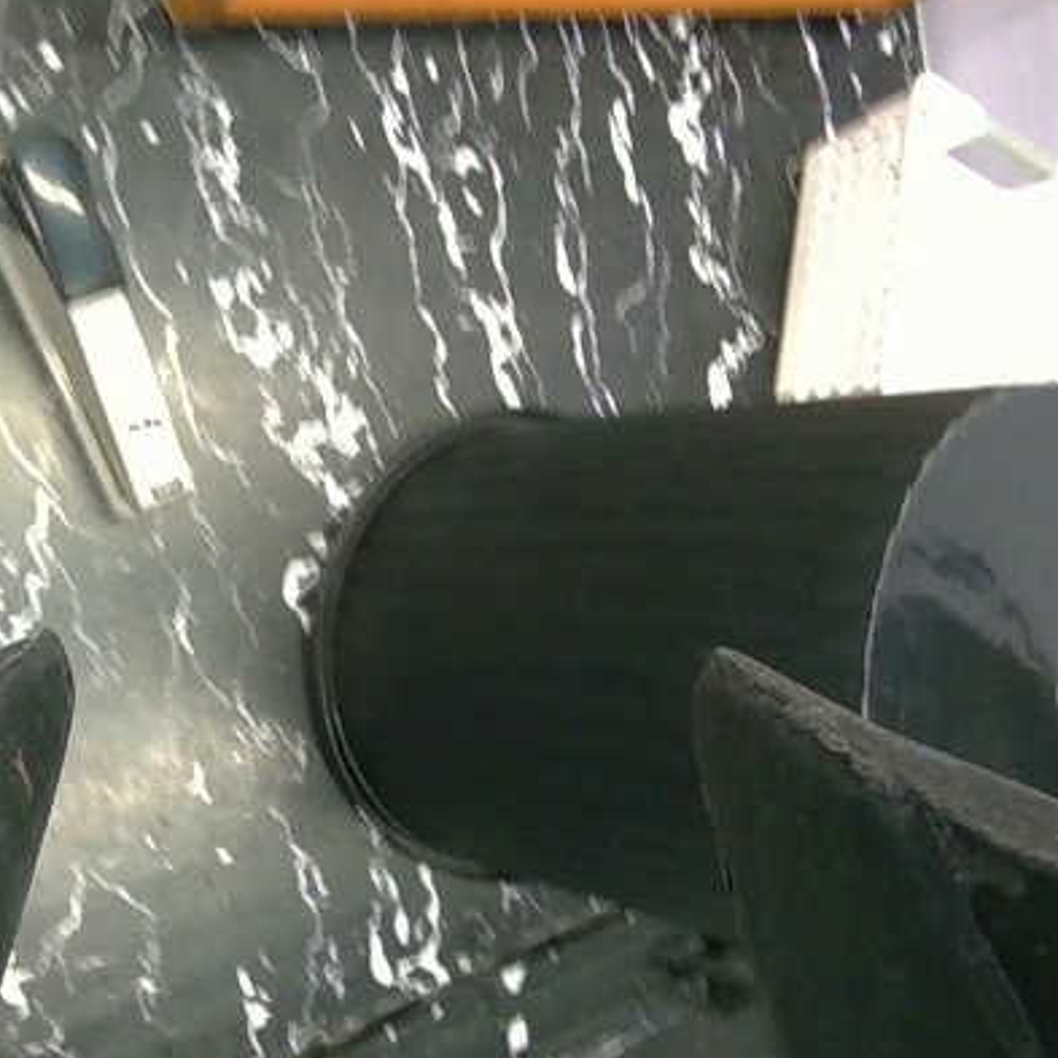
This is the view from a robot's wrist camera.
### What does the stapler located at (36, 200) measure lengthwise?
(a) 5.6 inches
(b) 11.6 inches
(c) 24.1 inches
(a)

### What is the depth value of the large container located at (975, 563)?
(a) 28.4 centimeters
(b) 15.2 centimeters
(a)

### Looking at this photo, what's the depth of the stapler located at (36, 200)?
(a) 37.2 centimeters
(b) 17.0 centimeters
(a)

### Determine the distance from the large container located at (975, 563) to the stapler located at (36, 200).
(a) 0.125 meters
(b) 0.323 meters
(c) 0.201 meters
(b)

